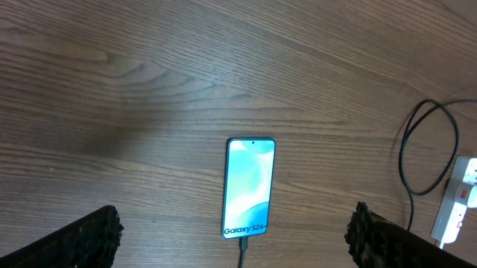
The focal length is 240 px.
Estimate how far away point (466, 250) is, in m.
0.651
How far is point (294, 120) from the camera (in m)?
0.383
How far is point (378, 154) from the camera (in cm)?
46.3
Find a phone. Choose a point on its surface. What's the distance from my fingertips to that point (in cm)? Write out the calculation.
Where the fingertips would meet: pixel (236, 220), depth ~ 9.5 cm
Phone: pixel (250, 152), depth ~ 35.7 cm
Forward = object depth - fingertip depth = 35.7 - 9.5 = 26.2 cm
Right of the fingertips ~ 1.8 cm
Down from the fingertips ~ -0.8 cm
Straight-line distance = sqrt(forward**2 + right**2 + down**2) = sqrt(26.2**2 + 1.8**2 + (-0.8)**2) = 26.3 cm
